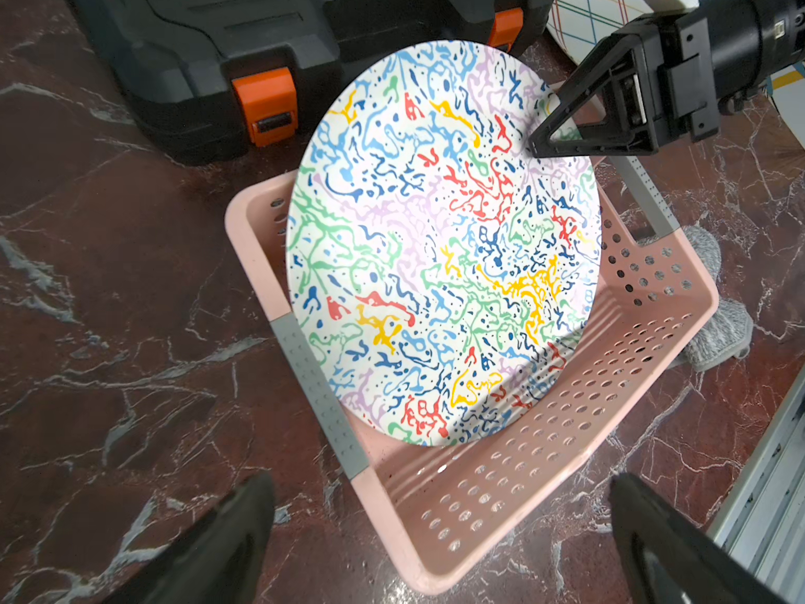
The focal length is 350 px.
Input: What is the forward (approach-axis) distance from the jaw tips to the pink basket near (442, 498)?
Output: Depth-wise, along the approach, the pink basket near (442, 498) lies in front of the fingers by 8.2 centimetres.
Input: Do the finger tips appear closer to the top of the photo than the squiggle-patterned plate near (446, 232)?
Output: No.
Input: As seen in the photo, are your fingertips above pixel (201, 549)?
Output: Yes.
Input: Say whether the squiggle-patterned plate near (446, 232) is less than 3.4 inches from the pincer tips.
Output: no
